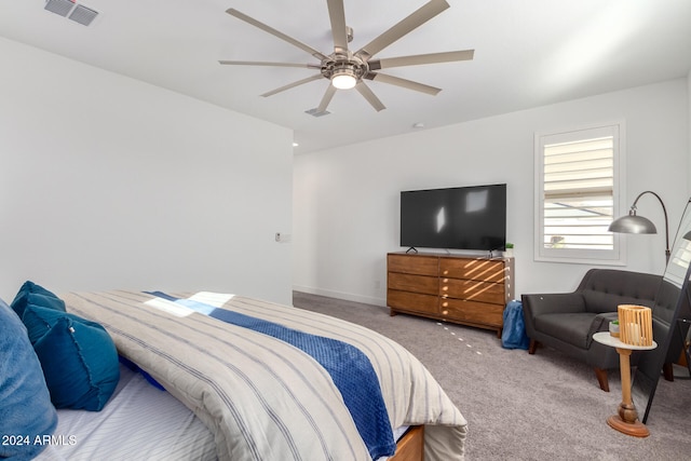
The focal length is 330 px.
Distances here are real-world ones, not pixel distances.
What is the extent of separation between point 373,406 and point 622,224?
276cm

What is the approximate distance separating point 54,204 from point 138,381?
247cm

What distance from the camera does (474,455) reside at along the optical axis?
1.80 metres

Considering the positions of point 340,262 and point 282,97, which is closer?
point 282,97

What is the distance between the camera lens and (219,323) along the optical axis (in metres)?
1.56

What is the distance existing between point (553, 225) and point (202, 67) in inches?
160

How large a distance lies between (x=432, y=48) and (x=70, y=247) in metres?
3.48

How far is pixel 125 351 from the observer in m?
1.26

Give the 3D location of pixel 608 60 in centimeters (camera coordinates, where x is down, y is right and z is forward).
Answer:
(-146, 227, 289)

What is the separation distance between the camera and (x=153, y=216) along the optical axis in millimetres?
3463

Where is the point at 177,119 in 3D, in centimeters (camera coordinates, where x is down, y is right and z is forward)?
(-121, -183, 366)

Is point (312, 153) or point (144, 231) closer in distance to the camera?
point (144, 231)

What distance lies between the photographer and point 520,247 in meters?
4.12

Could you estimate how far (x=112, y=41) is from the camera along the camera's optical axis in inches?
105

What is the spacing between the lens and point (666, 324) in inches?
86.5

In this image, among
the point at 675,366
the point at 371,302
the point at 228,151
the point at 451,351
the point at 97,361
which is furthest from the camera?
the point at 371,302

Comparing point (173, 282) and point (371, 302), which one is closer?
point (173, 282)

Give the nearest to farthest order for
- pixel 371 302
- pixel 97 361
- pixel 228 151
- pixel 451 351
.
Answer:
pixel 97 361
pixel 451 351
pixel 228 151
pixel 371 302

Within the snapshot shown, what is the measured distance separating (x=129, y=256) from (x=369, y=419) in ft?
10.1

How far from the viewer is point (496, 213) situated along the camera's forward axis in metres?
4.14

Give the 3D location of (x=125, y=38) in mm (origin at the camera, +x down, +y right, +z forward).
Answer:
(-1504, -1719, 2621)

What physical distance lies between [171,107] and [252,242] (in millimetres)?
1791

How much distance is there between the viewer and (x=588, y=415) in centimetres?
218
